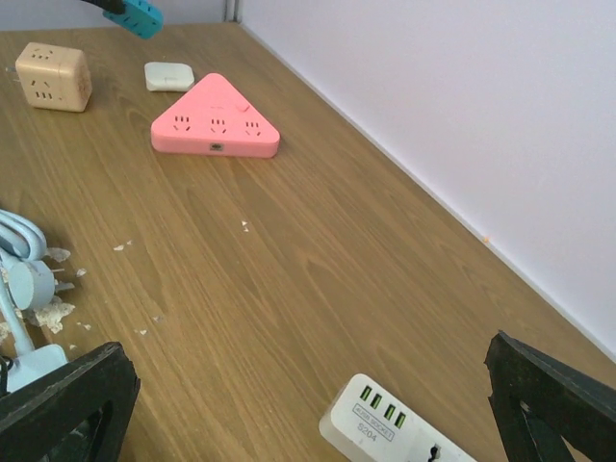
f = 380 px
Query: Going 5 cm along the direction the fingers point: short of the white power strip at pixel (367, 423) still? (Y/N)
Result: Y.
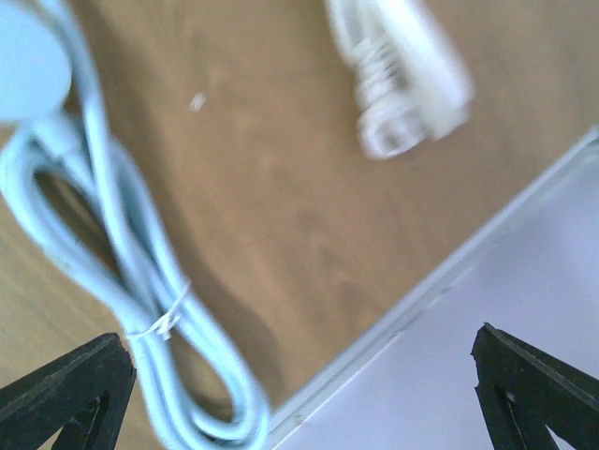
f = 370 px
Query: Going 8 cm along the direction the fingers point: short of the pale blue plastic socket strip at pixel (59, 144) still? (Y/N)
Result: N.
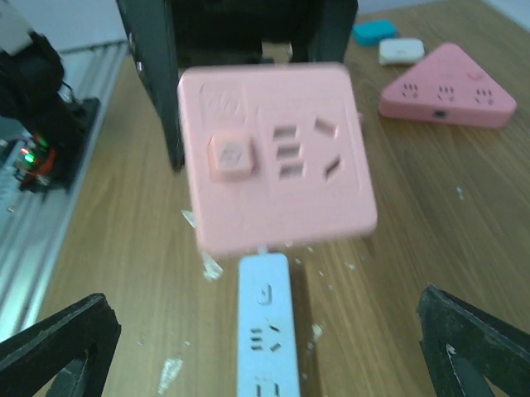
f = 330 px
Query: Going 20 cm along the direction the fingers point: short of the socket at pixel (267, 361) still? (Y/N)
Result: N.
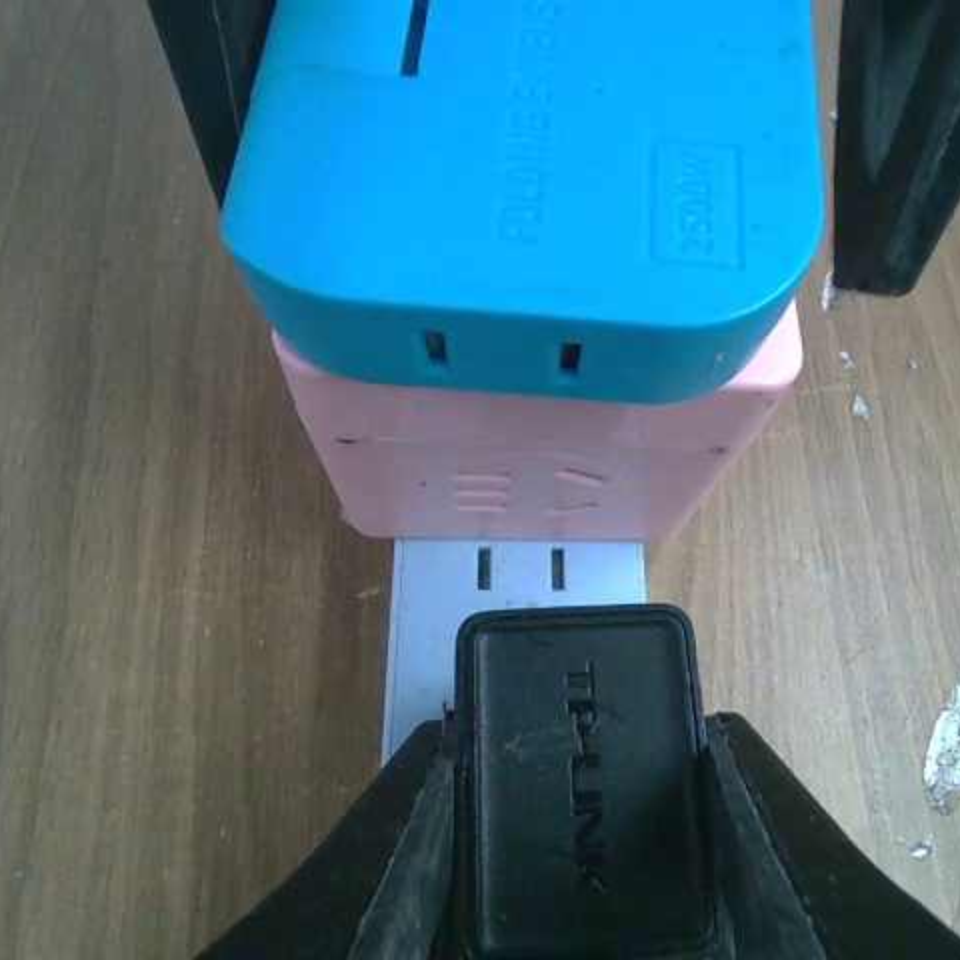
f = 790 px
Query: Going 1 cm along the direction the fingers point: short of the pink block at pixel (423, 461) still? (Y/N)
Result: Y.
